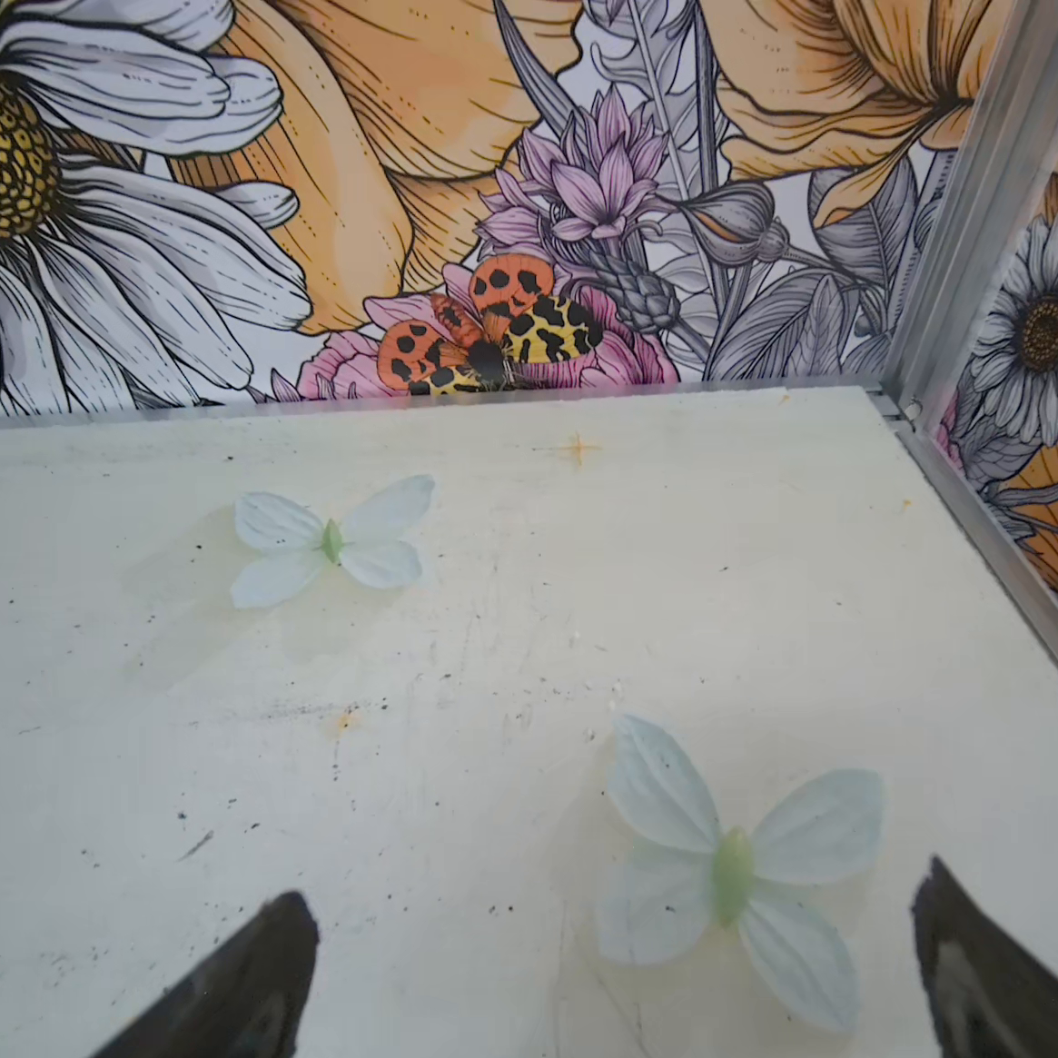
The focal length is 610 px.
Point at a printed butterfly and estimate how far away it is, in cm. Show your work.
Position in the image: (515, 327)
Edges: (382, 381), (556, 296)
Size in pixels = √((556 − 382)² + (381 − 296)²) = 194 px
Real size ≈ 13.3 cm
Depth = focal length × real size ÷ size in pixels = 610 × 13.3 ÷ 194 = 41.8 cm
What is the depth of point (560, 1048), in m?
0.182
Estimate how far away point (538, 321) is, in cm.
41.3
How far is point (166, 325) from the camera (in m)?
0.380
